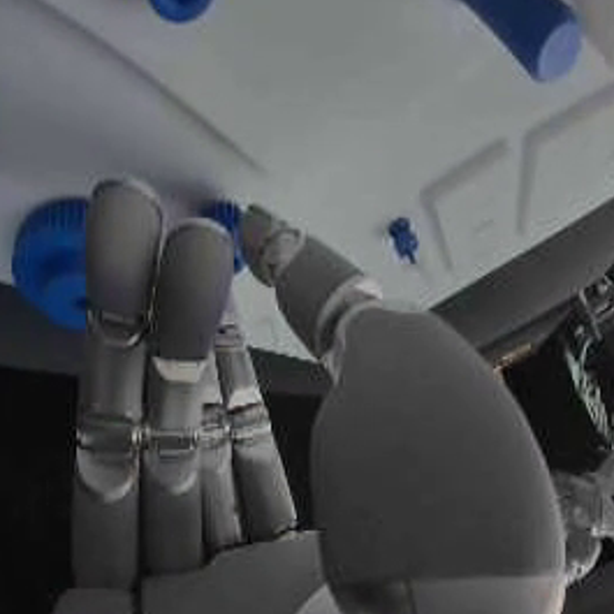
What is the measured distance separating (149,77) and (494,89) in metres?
0.14

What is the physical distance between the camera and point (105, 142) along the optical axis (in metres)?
0.09

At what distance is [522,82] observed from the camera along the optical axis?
0.11 m

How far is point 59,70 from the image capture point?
64 millimetres

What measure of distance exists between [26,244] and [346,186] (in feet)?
0.45

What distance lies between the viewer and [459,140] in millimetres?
137

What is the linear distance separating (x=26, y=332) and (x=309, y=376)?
1.018ft

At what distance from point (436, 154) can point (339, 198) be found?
52 millimetres

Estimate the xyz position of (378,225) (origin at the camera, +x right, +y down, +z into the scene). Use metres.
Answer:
(0.041, -0.038, 0.176)

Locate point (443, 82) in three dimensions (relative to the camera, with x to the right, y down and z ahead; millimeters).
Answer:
(54, -74, 109)

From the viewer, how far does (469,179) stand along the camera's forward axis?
150mm

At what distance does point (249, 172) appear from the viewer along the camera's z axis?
12.2 cm

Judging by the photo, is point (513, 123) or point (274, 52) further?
point (513, 123)

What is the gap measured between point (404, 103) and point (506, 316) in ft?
1.58

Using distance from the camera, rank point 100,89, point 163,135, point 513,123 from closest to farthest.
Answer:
point 100,89 < point 163,135 < point 513,123

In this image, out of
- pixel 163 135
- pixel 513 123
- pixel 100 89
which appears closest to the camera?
pixel 100 89

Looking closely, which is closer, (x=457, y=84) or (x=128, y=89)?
(x=128, y=89)

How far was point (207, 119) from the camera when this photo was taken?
0.10 m

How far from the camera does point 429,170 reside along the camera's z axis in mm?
150

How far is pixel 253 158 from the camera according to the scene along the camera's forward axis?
116 millimetres

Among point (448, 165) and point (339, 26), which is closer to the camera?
point (339, 26)

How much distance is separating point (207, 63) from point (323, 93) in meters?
0.04

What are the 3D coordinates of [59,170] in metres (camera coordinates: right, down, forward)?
(-0.086, -0.041, 0.086)
